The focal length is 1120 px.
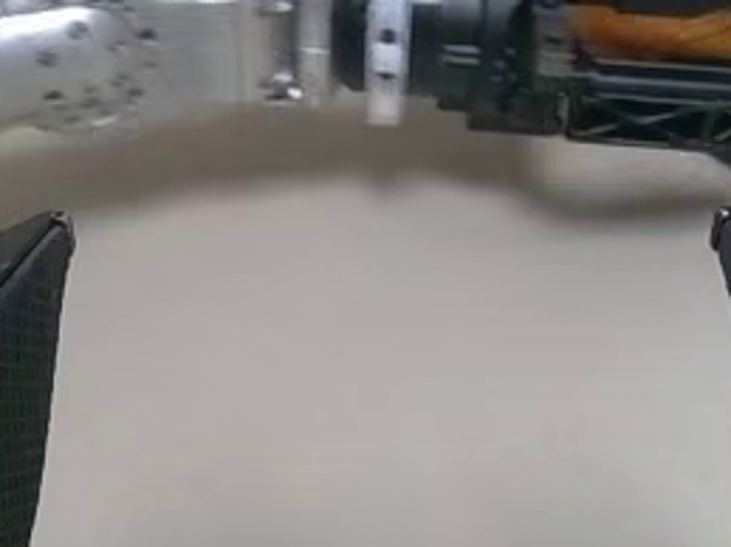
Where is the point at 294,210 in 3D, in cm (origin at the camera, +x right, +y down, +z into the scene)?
(-2.4, -2.2, 37.2)

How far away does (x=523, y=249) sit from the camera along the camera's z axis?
0.349 metres

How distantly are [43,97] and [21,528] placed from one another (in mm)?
230

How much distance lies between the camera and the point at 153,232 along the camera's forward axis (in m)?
0.364

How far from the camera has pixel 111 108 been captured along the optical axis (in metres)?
0.309

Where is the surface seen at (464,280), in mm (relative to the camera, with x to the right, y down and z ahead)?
(29, 2, 338)

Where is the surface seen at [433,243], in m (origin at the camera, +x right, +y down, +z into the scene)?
(0.021, -0.010, 0.353)

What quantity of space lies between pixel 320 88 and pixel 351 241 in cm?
5.8

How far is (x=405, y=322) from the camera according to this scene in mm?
322

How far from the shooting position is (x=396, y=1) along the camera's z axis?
0.293 meters

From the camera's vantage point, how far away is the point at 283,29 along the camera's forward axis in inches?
11.97

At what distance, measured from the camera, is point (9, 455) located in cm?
8.7

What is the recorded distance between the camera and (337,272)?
1.127ft

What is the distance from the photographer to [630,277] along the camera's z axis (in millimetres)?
335
